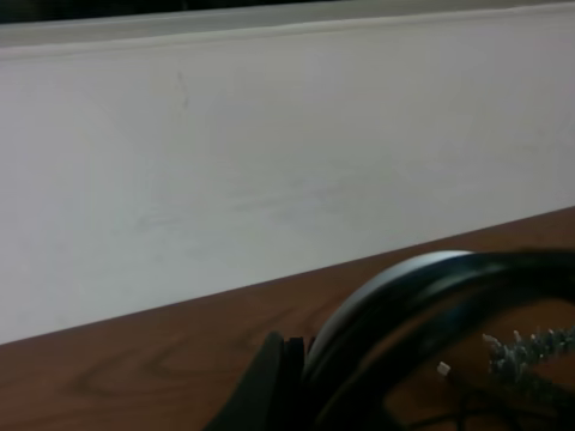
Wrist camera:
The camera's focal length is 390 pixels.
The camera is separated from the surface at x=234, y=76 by 0.442 m.
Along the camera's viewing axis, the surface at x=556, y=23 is 0.524 m out.
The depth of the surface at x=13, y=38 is 0.385 m.
